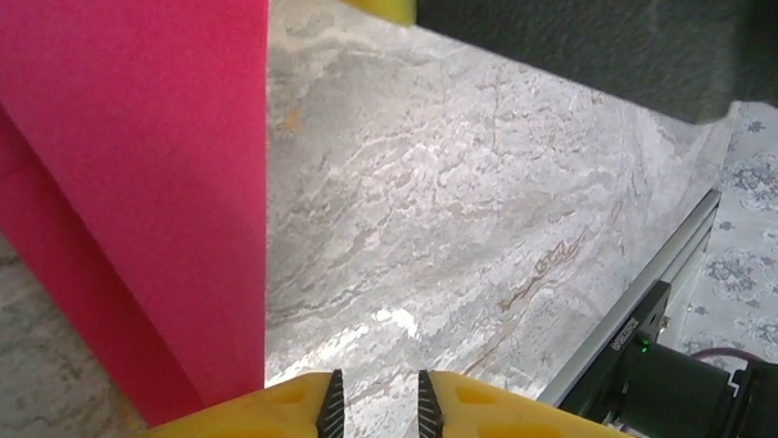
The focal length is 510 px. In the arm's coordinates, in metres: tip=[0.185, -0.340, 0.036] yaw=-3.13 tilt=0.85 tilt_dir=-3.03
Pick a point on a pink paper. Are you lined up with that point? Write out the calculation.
Pink paper: at (125, 131)
Going straight down, the gripper lands at: (295, 345)
Gap right in the picture ≈ -0.027 m
Gap up in the picture ≈ 0.051 m
Picture right, in the arm's axes = (cos(yaw), sin(yaw)) = (cos(-3.13), sin(-3.13)) = (-1.000, -0.012)
Picture up, in the arm's axes = (-sin(yaw), cos(yaw)) = (0.012, -1.000)
Move = gap right · picture right + gap up · picture up = -0.027 · (-1.000, -0.012) + 0.051 · (0.012, -1.000) = (0.028, -0.051) m
Goal = tip + move = (0.185, -0.340) + (0.028, -0.051) = (0.213, -0.391) m
Length of the move = √(0.028² + (-0.051)²) = 0.058 m
Lined up (within 0.02 m)? 0.058 ≥ 0.02, so no
